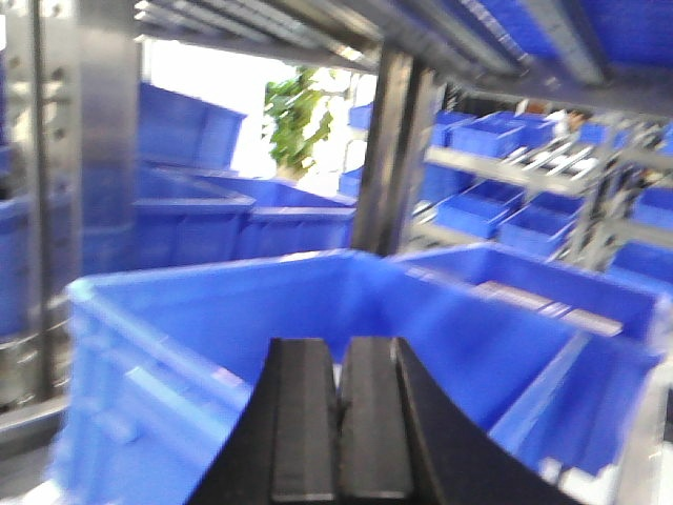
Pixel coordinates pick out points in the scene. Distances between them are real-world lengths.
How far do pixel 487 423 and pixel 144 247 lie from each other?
50.7 cm

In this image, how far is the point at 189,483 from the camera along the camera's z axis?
1.133ft

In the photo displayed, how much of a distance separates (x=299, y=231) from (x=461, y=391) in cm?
45.1

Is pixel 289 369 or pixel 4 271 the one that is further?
pixel 4 271

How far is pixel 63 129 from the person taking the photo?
462mm

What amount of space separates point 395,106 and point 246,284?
551mm

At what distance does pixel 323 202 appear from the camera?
129.9cm

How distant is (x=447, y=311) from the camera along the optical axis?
0.67 meters

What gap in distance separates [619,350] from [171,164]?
1.06m

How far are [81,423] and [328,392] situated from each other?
38.7cm

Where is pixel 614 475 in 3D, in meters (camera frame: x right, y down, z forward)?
(0.325, 0.278, 0.617)

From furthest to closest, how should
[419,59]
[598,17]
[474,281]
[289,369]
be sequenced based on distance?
[474,281], [419,59], [598,17], [289,369]

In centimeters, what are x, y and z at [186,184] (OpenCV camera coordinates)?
(-27.1, -9.7, 93.9)

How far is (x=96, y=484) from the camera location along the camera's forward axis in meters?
0.40

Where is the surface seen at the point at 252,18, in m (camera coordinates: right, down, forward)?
(-0.165, -0.429, 1.020)

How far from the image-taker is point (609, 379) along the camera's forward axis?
0.60 m

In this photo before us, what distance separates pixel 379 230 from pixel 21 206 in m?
0.67

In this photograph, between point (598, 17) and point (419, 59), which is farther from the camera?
point (419, 59)

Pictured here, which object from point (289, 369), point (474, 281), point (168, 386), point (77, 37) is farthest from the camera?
point (474, 281)

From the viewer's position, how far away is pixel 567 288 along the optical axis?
102.7 cm

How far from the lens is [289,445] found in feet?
0.27

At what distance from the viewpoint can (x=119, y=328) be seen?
363 mm
